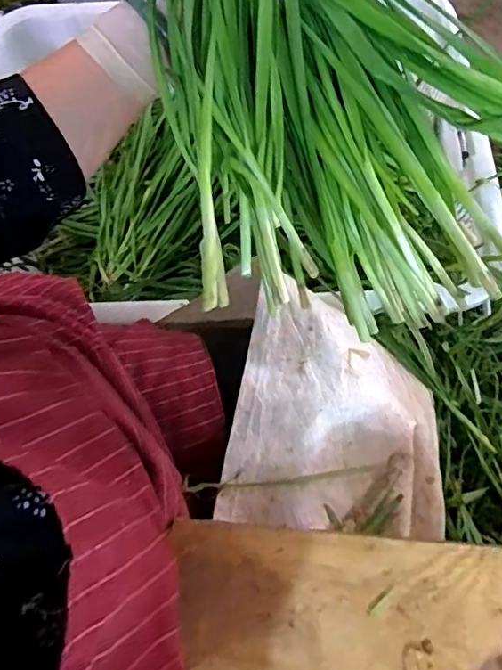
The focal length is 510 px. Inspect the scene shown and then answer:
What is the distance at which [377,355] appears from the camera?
495 millimetres

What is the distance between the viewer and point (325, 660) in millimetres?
375

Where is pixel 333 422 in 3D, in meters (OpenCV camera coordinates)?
(0.068, 0.057, 0.441)

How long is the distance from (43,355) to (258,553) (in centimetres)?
19.1

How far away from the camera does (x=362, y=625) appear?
0.375 m

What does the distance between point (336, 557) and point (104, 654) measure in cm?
18.2

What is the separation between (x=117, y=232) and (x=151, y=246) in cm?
5.2

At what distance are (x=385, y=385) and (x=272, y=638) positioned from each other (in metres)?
0.193

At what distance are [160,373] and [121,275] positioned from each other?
0.938ft

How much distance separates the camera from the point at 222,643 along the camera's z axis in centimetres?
38.5

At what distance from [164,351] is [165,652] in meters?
0.222

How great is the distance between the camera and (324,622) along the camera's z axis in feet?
1.243

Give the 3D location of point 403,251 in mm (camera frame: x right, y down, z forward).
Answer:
(79, -46, 253)

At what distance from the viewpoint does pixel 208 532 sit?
1.296ft

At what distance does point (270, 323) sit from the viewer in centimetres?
45.4

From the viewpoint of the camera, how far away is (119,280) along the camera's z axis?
2.270 feet

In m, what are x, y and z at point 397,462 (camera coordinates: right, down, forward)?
(0.124, 0.091, 0.462)

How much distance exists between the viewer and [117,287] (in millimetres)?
681
